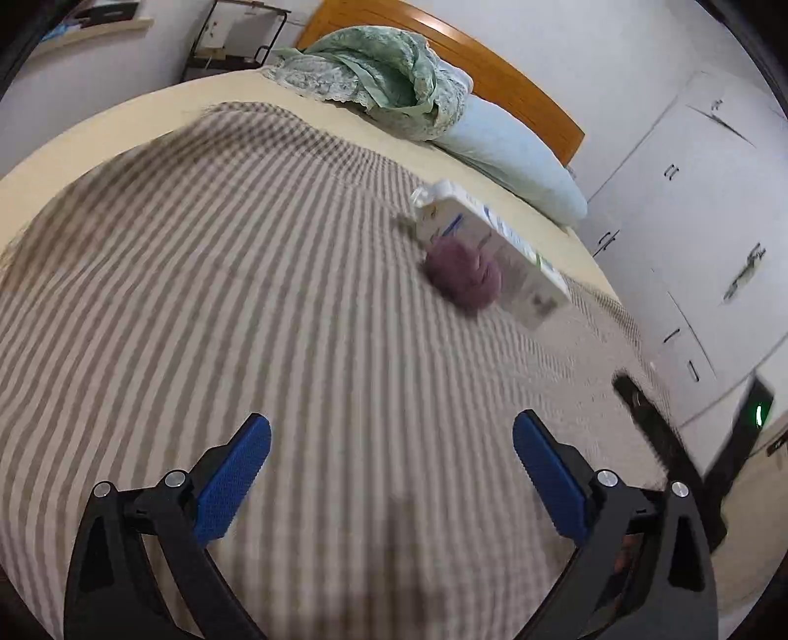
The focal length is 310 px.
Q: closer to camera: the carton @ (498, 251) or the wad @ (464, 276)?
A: In this photo, of the carton @ (498, 251) and the wad @ (464, 276), the one closer to the camera is the wad.
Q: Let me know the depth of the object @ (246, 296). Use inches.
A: In this image, the depth of the object @ (246, 296) is roughly 6.9 in.
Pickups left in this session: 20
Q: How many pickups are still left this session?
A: 20 pickups
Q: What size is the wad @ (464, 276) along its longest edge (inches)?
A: The estimate for the length of the wad @ (464, 276) is 3.3 in.
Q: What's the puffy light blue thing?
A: a pillow
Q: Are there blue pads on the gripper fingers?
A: Yes, both fingers have blue pads.
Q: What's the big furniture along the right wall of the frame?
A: white cabinets
